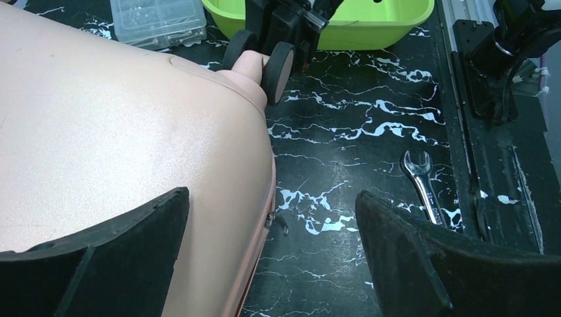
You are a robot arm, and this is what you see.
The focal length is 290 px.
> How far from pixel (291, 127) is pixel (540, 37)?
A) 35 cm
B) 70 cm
A)
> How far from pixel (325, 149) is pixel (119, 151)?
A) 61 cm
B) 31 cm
B)
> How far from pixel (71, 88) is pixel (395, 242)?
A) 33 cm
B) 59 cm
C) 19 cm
C)
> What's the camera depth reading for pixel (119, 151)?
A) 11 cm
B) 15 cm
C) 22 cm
B)
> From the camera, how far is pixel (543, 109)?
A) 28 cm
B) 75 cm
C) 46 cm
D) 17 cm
C)
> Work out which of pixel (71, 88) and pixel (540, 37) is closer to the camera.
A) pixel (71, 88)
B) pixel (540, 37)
A)
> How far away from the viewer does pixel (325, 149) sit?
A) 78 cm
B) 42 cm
B)
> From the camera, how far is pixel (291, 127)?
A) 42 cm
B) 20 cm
A)
